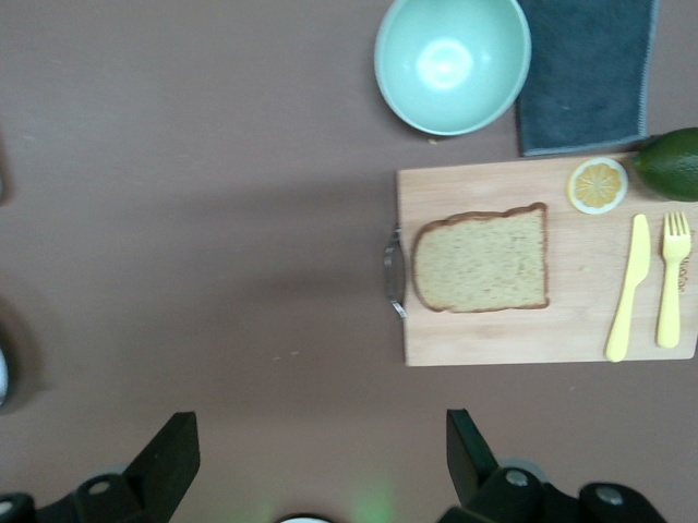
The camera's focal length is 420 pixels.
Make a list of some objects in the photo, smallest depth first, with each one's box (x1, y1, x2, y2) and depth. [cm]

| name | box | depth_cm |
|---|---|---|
| green avocado | [633, 127, 698, 202] | 36.8 |
| dark blue towel | [518, 0, 660, 156] | 41.2 |
| turquoise bowl | [374, 0, 531, 135] | 41.5 |
| lemon half | [567, 157, 628, 215] | 43.1 |
| yellow fork | [657, 212, 691, 349] | 43.7 |
| bread slice | [412, 203, 549, 313] | 45.2 |
| yellow knife | [605, 215, 650, 362] | 45.3 |
| wooden cutting board | [397, 155, 698, 366] | 45.6 |

